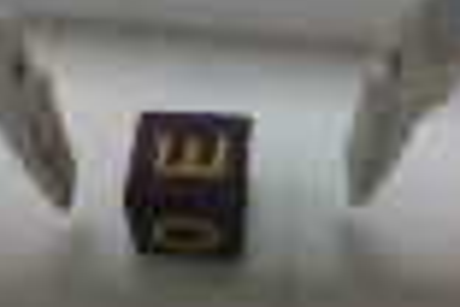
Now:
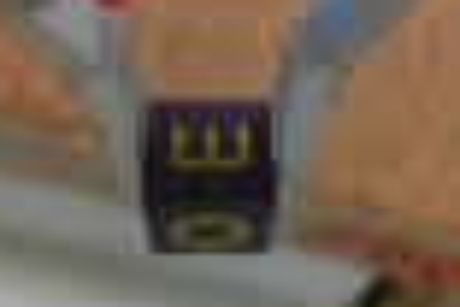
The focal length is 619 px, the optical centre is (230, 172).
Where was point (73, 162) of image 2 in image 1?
out of view
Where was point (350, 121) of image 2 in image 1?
out of view
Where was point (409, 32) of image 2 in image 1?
out of view
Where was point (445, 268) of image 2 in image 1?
out of view
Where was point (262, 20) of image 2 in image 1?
out of view
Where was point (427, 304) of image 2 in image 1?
out of view
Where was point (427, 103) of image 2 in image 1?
out of view
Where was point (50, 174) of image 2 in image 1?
out of view
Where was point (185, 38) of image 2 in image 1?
out of view
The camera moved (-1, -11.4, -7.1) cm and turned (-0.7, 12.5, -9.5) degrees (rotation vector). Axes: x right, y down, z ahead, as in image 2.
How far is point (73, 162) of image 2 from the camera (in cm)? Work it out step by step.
Match in image 1: out of view, so can't triangulate
Depth ≈ 24.5 cm
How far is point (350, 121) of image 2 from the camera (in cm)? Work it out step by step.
Match in image 1: out of view, so can't triangulate
Depth ≈ 26.3 cm
